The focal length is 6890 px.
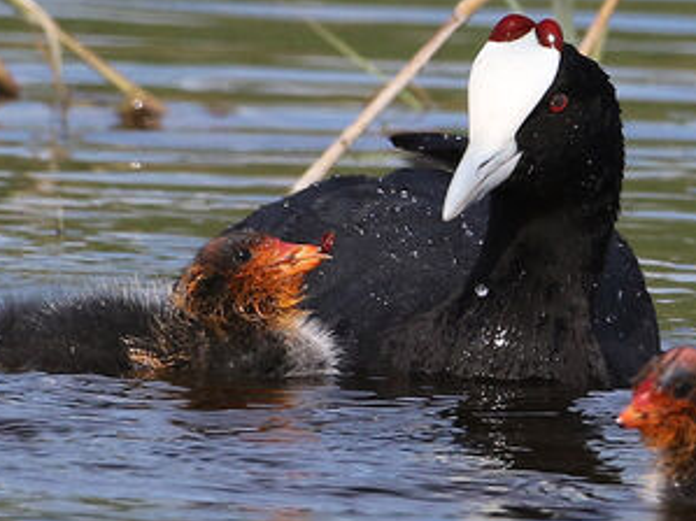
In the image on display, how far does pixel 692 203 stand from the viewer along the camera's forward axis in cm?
2041

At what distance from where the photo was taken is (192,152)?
69.7 ft

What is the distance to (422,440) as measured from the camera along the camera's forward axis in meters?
14.4

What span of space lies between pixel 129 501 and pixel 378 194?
4.10 m

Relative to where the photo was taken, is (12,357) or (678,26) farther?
(678,26)

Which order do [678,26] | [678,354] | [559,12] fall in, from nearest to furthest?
1. [678,354]
2. [559,12]
3. [678,26]

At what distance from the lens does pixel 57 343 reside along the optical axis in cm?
1522

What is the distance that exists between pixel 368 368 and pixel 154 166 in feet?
16.5

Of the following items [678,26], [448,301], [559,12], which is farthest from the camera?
[678,26]

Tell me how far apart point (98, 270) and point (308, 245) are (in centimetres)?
172

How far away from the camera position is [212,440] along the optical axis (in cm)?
1413

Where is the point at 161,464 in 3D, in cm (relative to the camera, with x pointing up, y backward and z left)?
(-40, -1362, 37)

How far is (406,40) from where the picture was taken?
24.0 m

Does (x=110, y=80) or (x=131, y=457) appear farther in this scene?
(x=110, y=80)

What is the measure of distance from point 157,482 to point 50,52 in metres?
9.79

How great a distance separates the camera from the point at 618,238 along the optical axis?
16999 millimetres

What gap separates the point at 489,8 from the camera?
2646cm

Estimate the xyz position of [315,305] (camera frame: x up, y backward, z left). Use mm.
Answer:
(-108, -16378, 78)

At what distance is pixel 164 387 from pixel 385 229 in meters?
1.52

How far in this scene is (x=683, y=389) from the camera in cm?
1339

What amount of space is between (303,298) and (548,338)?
2.82ft

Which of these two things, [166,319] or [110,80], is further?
[110,80]

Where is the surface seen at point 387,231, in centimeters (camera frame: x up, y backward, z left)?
(7, -1671, -10)
